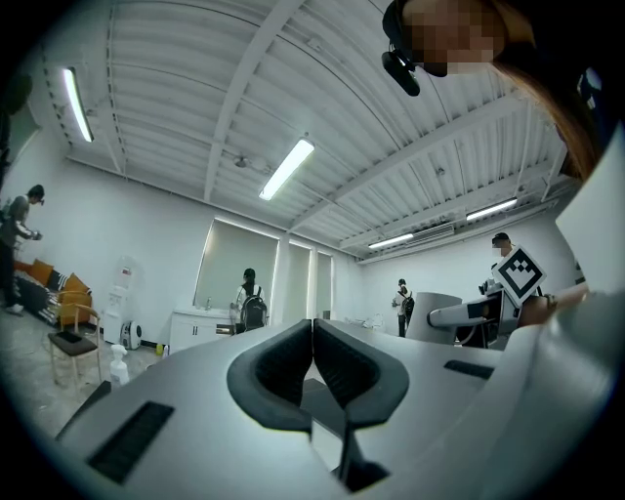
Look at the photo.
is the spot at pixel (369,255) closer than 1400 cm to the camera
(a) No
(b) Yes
b

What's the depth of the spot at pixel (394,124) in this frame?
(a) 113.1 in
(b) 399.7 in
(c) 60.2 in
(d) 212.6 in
c

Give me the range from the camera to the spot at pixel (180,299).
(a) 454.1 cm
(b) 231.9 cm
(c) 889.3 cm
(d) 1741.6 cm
b

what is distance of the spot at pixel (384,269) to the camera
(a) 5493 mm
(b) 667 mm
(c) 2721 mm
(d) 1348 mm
a

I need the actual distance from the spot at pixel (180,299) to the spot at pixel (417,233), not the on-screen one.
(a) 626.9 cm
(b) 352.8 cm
a

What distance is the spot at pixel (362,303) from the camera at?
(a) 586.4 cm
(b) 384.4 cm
a

